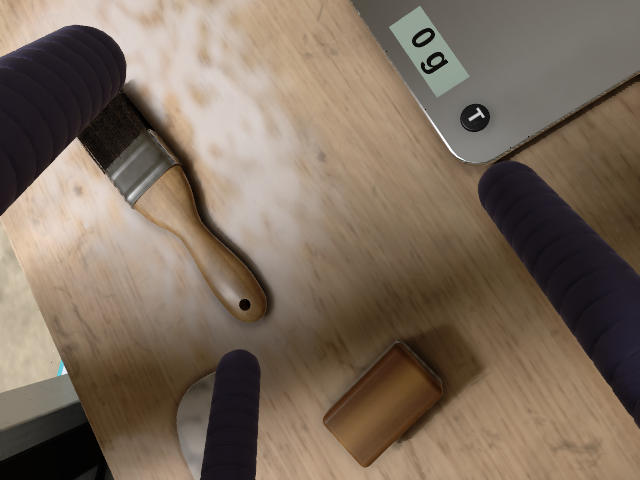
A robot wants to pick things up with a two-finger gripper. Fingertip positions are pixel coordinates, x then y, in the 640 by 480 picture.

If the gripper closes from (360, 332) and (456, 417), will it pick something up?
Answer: Yes

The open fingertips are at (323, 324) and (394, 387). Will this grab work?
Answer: No

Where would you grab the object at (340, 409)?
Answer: [[350, 361], [418, 433]]

